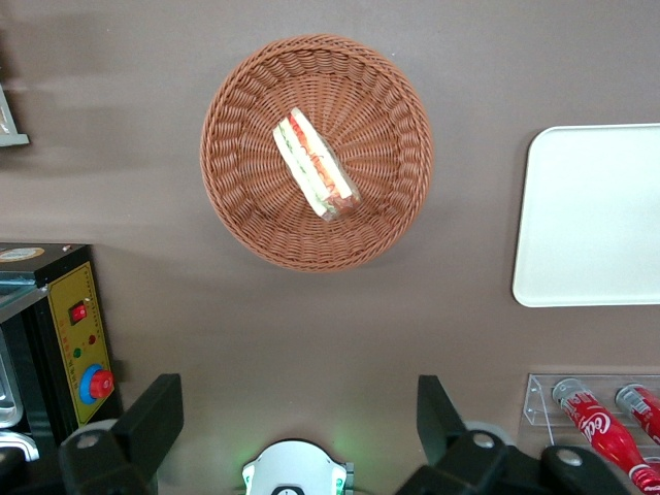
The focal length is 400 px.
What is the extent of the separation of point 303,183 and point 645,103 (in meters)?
0.462

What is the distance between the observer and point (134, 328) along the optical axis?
0.647 meters

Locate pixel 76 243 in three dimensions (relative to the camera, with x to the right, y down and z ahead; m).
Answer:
(-0.386, -0.014, 0.599)

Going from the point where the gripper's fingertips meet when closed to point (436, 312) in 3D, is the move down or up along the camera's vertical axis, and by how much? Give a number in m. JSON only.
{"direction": "down", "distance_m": 0.042}

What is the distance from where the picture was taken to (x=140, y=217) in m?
0.587

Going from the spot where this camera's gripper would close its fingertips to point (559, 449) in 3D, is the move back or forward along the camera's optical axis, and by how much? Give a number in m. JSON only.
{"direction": "back", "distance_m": 0.064}

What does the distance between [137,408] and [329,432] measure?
25.46 inches

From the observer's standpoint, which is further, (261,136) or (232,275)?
(232,275)

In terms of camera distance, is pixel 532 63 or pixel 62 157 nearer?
pixel 532 63

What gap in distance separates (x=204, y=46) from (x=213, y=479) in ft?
2.398

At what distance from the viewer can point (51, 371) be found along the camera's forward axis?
1.714 ft

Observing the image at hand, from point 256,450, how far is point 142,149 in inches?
21.45

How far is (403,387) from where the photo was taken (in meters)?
0.672

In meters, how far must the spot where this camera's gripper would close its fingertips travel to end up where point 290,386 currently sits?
0.544

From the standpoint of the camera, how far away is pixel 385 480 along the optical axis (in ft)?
2.424

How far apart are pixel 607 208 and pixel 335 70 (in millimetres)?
428

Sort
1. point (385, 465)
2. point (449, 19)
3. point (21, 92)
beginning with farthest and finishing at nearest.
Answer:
point (385, 465), point (21, 92), point (449, 19)

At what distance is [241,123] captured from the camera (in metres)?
0.529

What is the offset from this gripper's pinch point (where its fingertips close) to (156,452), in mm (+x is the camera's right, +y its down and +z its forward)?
(-45, 12, -36)

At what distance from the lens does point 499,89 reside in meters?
0.522

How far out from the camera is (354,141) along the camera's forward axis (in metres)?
0.530

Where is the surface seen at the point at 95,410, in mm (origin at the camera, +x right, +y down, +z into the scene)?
(-362, 241, 605)

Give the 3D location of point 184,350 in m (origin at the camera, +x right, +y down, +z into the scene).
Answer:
(-0.245, 0.160, 0.658)

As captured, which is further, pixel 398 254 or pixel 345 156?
pixel 398 254

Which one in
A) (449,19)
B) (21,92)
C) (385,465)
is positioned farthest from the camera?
(385,465)

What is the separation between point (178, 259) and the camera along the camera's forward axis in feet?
1.993

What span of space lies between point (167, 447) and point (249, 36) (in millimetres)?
509
